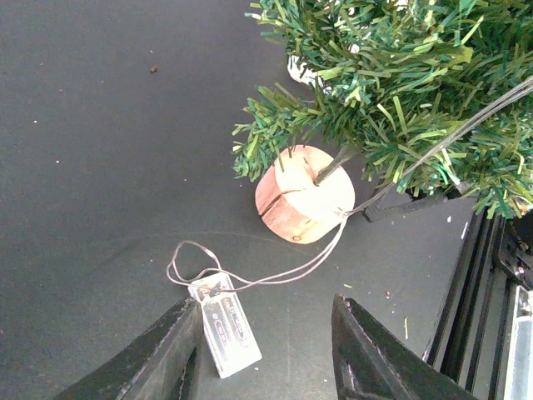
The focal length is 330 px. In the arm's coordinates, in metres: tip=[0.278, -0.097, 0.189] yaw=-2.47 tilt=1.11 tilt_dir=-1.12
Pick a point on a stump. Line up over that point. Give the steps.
Stump: at (296, 208)
Going straight down, the gripper lands at: (170, 383)
Offset right in the image ~ 0.081 m
Offset up in the image ~ 0.141 m
Image right, in the arm's axes = (cos(yaw), sin(yaw)) = (cos(-2.47), sin(-2.47)) = (-0.783, -0.622)
Image up, in the arm's axes = (-sin(yaw), cos(yaw)) = (0.622, -0.783)
Move = offset right * image right + offset up * image up = 0.081 * (-0.783, -0.622) + 0.141 * (0.622, -0.783) = (0.024, -0.161) m
Goal = tip + move = (0.278, -0.097) + (0.024, -0.161) = (0.302, -0.258) m
Distance to move = sqrt(0.024**2 + (-0.161)**2) = 0.163 m
Already lined up (within 0.02 m)? 0.163 >= 0.02, so no
